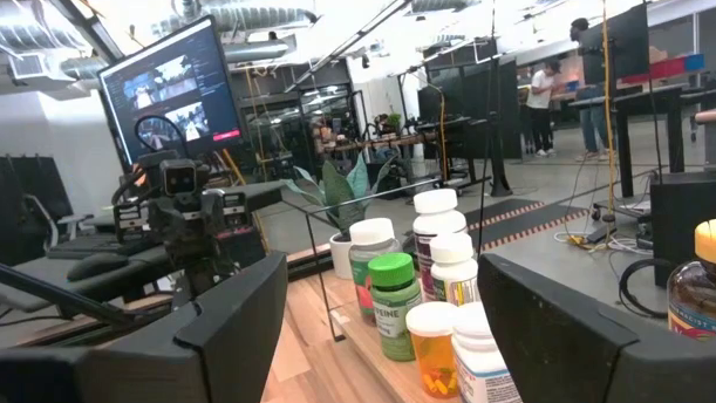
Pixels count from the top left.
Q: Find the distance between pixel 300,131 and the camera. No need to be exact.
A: Around 512 cm.
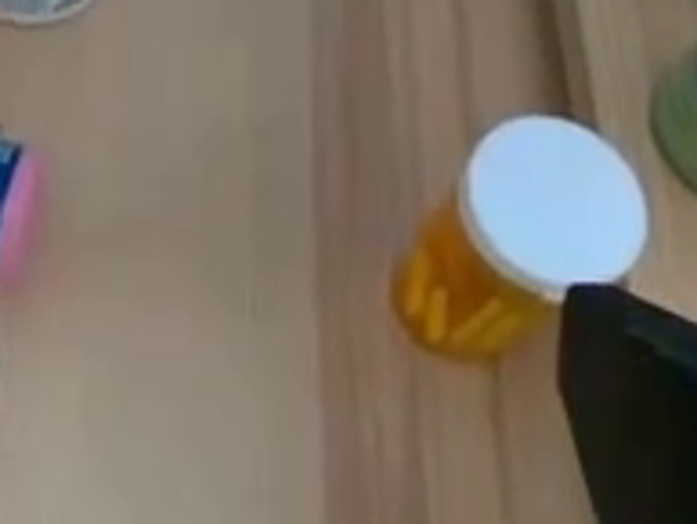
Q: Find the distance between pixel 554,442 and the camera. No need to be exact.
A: Around 33 cm.
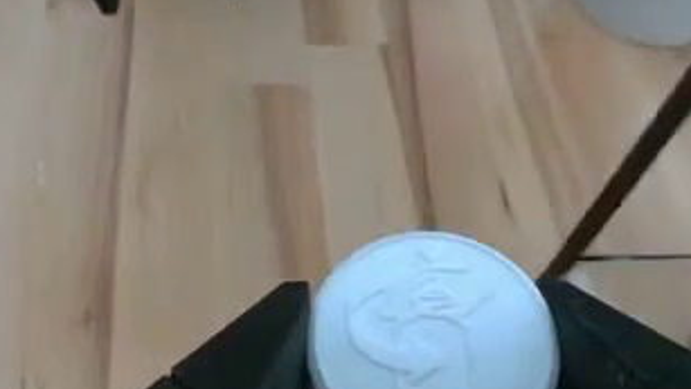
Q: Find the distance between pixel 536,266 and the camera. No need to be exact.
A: Around 34 cm.
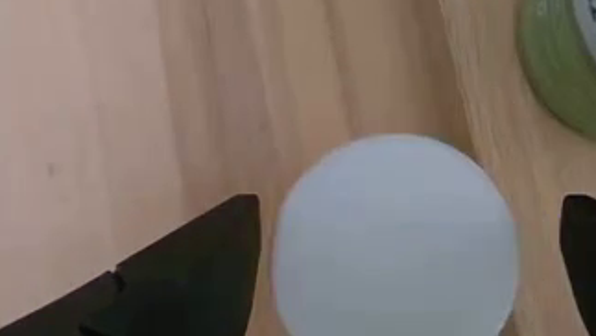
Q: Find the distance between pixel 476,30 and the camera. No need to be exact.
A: Around 13 cm.
